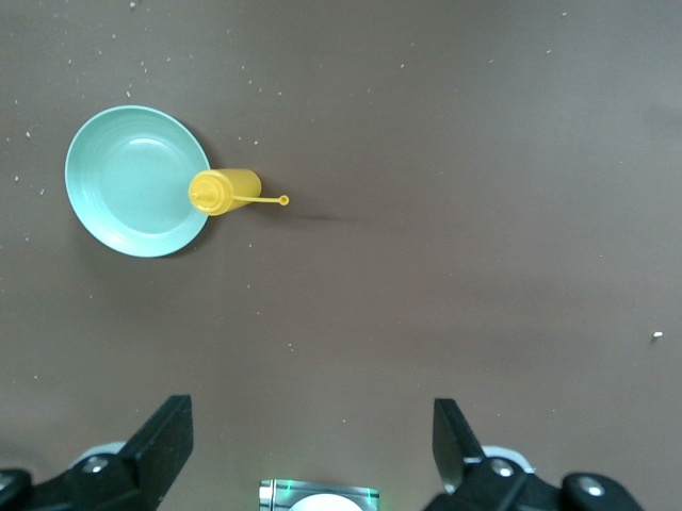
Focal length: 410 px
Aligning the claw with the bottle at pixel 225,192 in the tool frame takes 10.9 cm left and 9.6 cm up.
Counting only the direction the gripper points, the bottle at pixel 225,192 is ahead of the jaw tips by 27.6 cm.
